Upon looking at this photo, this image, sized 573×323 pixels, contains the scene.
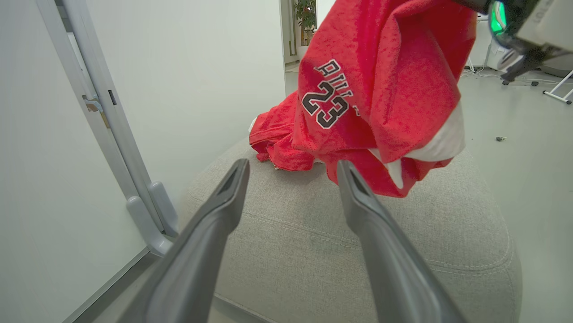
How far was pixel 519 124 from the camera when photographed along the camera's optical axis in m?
1.341

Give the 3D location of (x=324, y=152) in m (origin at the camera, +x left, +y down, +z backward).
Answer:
(-0.033, -0.002, -0.191)

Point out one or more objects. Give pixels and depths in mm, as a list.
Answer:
- seat (313, 242): 295 mm

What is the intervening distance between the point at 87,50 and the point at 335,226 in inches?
23.32

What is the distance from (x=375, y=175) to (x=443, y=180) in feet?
0.703

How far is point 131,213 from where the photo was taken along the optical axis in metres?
0.553

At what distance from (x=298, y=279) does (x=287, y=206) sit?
0.100m

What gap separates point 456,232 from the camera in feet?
0.860

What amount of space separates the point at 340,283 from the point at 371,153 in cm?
18.6

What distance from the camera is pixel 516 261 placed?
0.241 metres

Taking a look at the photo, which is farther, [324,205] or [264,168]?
[264,168]

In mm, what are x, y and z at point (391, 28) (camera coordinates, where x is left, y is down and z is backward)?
(-71, -85, -146)

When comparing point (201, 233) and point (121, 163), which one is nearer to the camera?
point (201, 233)

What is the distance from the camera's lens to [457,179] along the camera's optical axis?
33.6 centimetres

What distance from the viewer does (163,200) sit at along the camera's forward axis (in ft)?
2.074

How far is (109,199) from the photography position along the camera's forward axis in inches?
19.93

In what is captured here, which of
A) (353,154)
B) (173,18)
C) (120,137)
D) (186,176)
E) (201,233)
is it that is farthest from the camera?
(186,176)

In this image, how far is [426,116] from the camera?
146mm
